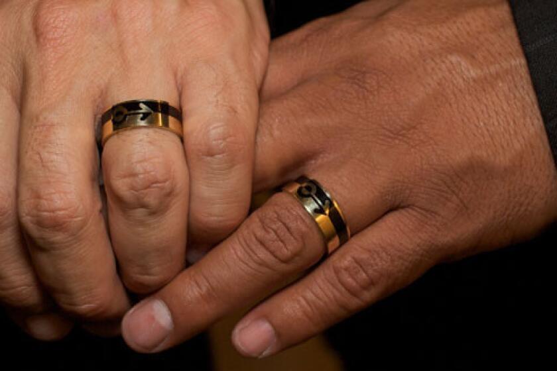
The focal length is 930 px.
In camera coordinates, the gold and black ring near [141, 117] has a depth of 25 centimetres.
Tip to tip, the gold and black ring near [141, 117] measures about 2 centimetres.
